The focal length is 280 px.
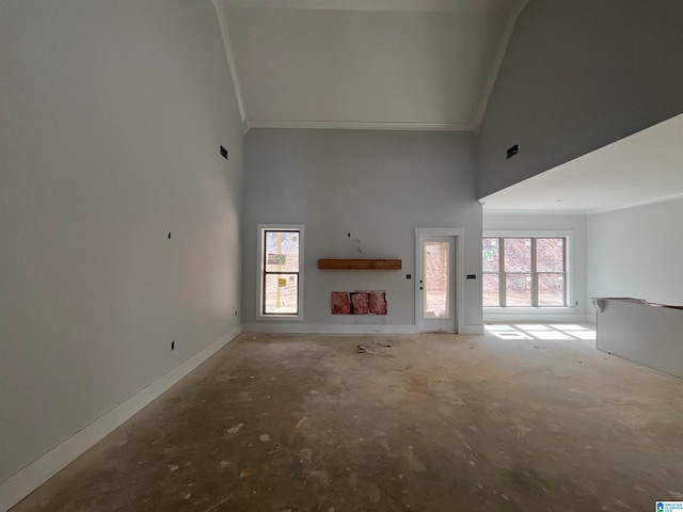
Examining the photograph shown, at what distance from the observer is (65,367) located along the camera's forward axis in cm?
193

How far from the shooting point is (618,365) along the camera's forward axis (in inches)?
155

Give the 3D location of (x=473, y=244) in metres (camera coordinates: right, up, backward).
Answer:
(2.61, 0.22, -5.63)

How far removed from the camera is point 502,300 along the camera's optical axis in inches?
272

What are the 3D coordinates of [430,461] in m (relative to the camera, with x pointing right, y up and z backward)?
(0.61, -1.41, -1.95)

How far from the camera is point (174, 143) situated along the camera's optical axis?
3.17 metres

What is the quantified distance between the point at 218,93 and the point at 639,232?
27.3 ft

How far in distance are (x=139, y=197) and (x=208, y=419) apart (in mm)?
2098

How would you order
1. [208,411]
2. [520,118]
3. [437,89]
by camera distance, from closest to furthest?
[208,411] → [520,118] → [437,89]

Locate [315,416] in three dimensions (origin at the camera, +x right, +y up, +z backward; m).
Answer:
(-0.23, -1.42, -2.51)

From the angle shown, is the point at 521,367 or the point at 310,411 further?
the point at 521,367

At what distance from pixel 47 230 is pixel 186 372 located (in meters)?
2.31

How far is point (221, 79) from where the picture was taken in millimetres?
4387

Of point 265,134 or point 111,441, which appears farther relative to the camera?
point 265,134

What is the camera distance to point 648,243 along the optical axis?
222 inches

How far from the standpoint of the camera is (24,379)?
1.67m

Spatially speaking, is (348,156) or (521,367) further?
(348,156)

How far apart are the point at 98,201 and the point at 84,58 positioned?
3.33ft

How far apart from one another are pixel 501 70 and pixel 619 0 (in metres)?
2.13

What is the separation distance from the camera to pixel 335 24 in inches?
170

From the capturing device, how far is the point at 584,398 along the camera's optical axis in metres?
2.94

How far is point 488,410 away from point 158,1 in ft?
16.9

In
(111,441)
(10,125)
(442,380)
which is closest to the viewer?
(10,125)
